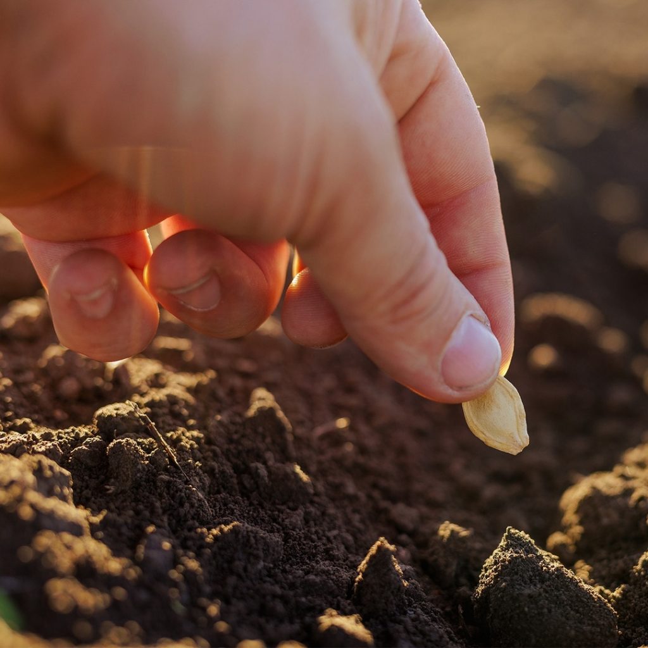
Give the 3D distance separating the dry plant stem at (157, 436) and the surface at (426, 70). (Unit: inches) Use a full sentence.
The distance of the dry plant stem at (157, 436) from the surface at (426, 70) is about 3.7 in.

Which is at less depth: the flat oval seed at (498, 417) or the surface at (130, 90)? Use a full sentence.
Comparing the flat oval seed at (498, 417) and the surface at (130, 90), the smaller distance from the camera belongs to the surface at (130, 90).

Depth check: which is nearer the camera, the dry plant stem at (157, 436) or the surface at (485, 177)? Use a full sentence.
Between the dry plant stem at (157, 436) and the surface at (485, 177), the one that comes first in depth is the dry plant stem at (157, 436).

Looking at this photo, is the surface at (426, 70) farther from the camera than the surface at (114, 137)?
Yes

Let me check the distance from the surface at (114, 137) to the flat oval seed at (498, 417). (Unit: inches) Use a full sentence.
The surface at (114, 137) and the flat oval seed at (498, 417) are 3.7 in apart.

